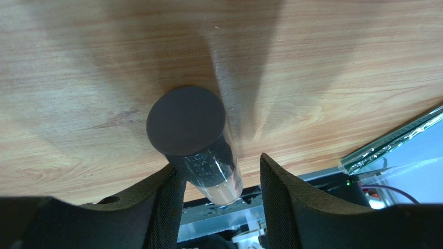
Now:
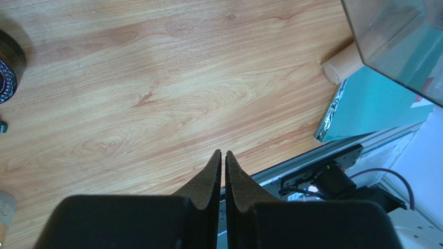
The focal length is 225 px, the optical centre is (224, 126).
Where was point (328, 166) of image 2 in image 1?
[348, 182]
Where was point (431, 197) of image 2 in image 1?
hidden
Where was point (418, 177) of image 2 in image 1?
[423, 195]
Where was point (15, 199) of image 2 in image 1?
out of view
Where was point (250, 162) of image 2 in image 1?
hidden
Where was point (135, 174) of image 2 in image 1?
[99, 193]
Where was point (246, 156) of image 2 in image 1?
hidden
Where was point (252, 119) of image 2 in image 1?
[297, 143]
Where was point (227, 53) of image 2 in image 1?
[325, 54]
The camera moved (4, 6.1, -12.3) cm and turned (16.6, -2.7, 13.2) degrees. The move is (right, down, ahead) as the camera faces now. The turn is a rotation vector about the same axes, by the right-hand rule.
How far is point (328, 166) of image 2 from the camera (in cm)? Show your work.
Same point in image 1: (348, 182)
Lens distortion: small
Without the rotation = (348, 182) rotated by (-16.6, 2.7, -13.2) degrees = (395, 224)
Disparity in x = 395 − 328 = 67 px
Pixels from centre = 395 − 224 = 171 px
Depth = (focal length × move right − pixels from centre × move ahead) / disparity = (225 × 4 − 171 × (-12.3)) / 67 = (900 − (-2103.3)) / 67 = 3003.3 / 67 = 44.8 cm
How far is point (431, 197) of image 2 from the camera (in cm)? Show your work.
Same point in image 1: hidden, so can't triangulate
Estimated depth ≈ 57.6 cm
